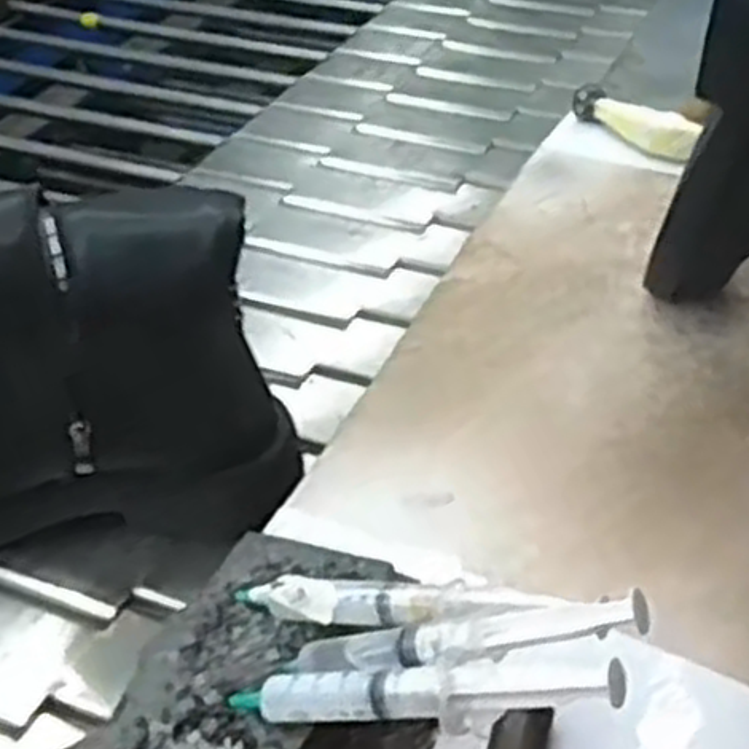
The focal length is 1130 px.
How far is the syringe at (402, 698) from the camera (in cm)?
39.7
